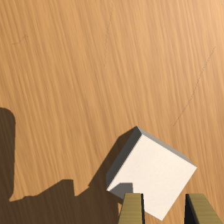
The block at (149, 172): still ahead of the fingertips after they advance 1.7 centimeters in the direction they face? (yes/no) yes
